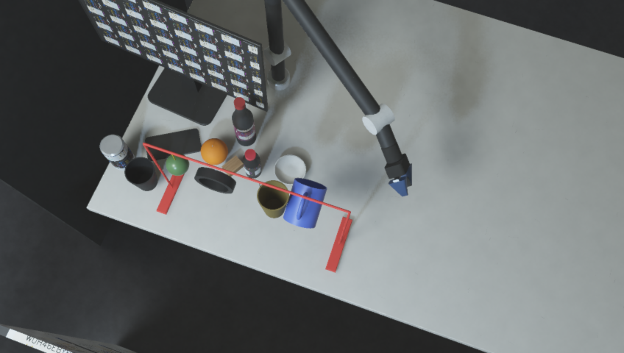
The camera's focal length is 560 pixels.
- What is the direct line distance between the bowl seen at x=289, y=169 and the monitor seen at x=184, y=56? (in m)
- 0.44 metres
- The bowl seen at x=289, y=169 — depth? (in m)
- 1.66 metres
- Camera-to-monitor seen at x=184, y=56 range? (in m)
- 1.51 metres
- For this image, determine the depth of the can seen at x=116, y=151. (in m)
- 1.54 metres
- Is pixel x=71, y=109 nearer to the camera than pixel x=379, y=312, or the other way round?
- pixel x=379, y=312
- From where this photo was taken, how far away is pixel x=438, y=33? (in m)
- 1.84 metres
